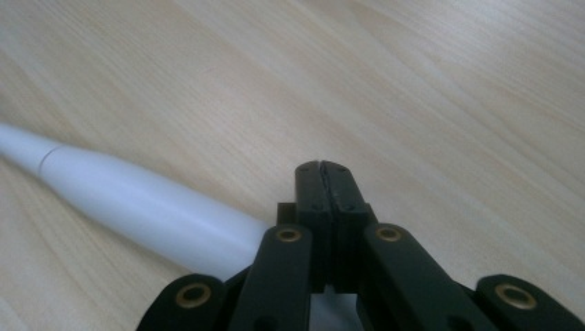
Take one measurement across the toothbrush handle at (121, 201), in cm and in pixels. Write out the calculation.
Physical span ≈ 2.6 cm
Edge pixels: (110, 227), (138, 165)
Span in the image = sqrt((138 - 110)^2 + (227 - 165)^2) = 68 px
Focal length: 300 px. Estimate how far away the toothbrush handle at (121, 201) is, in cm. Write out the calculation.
Distance from the camera = focal length * physical span / span in the image = 300 * 2.6 / 68 = 11.5 cm
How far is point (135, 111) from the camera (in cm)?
14.1
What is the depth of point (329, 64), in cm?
15.1
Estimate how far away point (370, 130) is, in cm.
13.7
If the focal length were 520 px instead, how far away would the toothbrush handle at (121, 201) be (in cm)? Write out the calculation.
Distance from the camera = focal length * physical span / span in the image = 520 * 2.6 / 68 = 19.9 cm
